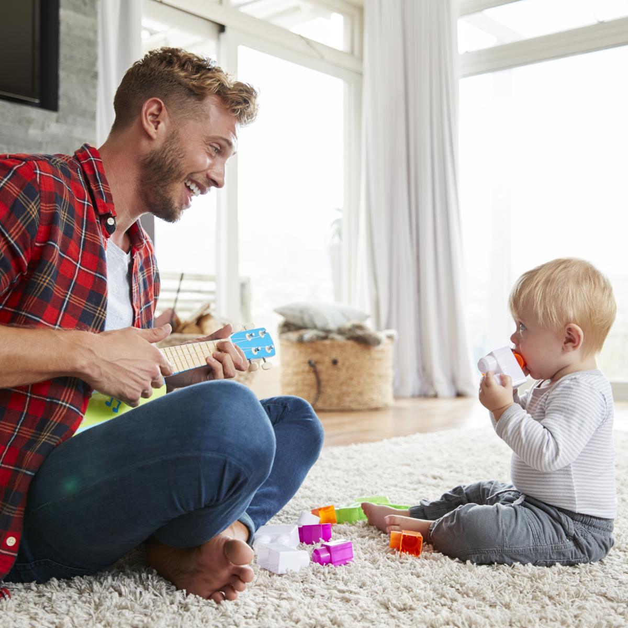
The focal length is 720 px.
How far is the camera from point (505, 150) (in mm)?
4398

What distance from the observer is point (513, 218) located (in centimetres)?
444

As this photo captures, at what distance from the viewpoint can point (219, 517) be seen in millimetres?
1026

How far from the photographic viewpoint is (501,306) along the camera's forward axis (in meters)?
4.43

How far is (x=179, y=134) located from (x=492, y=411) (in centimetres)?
73

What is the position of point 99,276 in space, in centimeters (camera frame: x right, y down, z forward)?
(-33, -6, 109)

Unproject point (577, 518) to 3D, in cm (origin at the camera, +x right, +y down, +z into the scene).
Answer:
(45, 35, 124)

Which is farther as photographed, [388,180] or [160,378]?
[388,180]

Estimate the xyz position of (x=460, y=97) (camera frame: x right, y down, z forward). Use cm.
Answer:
(92, -136, 452)

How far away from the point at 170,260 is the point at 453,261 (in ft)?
5.35

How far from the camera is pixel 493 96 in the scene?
4.44m

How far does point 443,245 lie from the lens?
14.0ft

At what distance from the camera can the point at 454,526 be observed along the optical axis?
1281mm

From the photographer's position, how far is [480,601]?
107cm

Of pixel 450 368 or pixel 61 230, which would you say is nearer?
pixel 61 230

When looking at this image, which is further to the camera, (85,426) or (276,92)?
(276,92)

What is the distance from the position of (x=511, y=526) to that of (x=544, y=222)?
3.42 meters

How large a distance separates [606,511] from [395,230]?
3.26 m

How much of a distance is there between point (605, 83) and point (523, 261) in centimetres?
111

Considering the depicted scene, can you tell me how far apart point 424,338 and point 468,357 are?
0.29 m

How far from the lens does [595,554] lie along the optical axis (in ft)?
4.09
